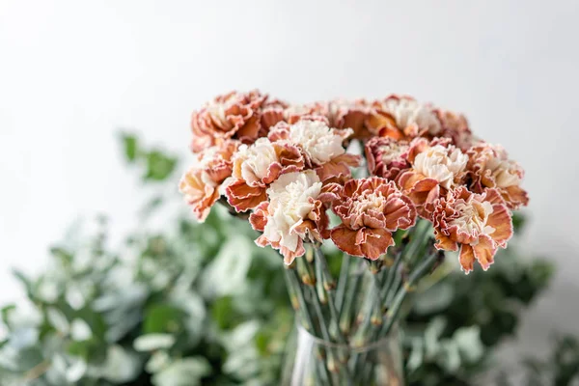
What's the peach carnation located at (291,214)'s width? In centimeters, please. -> 6.4 centimeters
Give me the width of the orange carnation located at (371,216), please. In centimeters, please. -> 6.3 centimeters
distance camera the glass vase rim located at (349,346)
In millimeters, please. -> 796 millimeters
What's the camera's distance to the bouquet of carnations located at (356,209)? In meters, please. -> 0.657 meters
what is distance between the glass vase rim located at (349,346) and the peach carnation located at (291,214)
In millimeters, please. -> 201 millimeters
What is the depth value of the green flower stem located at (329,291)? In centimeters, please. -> 74.7 centimeters
